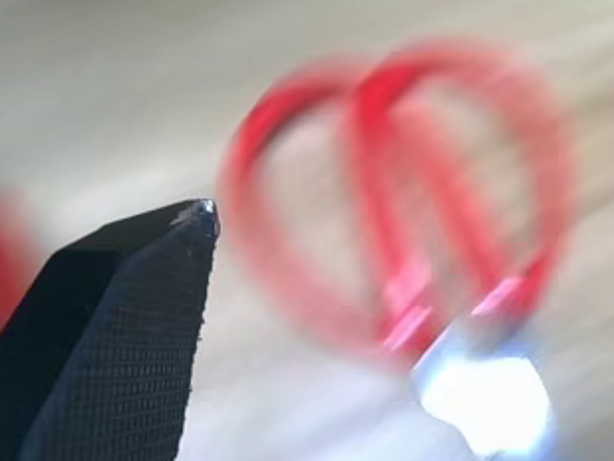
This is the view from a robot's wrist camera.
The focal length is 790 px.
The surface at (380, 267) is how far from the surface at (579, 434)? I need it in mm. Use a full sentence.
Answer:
The Euclidean distance from the surface at (579, 434) to the surface at (380, 267) measures 63 mm.
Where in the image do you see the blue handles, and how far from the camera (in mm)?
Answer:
I can't tell, because I don't see any blue handles.
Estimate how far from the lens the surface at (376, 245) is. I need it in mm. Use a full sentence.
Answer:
The picture puts the surface at (376, 245) at a depth of 207 mm.
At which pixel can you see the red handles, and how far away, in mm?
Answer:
(376, 159), 217 mm
